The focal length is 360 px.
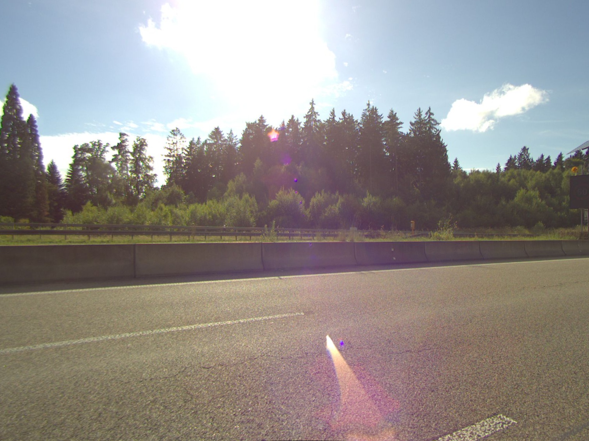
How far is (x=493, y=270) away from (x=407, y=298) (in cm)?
583

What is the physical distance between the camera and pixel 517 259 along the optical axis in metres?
15.1

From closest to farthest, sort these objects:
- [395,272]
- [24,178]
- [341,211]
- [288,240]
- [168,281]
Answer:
[168,281], [395,272], [288,240], [341,211], [24,178]

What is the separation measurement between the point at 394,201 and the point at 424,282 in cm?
5227

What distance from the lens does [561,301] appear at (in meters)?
6.87

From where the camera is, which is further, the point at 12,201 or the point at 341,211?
the point at 12,201

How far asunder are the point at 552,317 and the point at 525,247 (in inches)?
560

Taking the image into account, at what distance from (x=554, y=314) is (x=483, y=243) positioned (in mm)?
11091

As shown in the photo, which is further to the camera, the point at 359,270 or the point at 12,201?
the point at 12,201

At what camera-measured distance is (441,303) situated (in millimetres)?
6649

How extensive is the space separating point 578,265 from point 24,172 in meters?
95.9

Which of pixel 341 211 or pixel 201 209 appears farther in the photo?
pixel 341 211

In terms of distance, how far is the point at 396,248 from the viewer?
1370cm

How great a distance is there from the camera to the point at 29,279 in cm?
816

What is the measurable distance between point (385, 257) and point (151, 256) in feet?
26.0

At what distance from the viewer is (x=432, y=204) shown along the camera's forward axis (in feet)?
245

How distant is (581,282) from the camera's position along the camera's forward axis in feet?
30.7

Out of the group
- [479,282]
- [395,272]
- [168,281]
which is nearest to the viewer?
[168,281]

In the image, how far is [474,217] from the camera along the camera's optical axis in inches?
2827

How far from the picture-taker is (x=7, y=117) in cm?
7798

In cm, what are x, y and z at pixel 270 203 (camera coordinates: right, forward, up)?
(-341, 5291, 240)

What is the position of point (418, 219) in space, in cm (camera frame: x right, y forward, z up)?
(2164, 6249, 15)

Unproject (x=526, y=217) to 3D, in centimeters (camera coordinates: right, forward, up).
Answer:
(4884, 7463, 56)
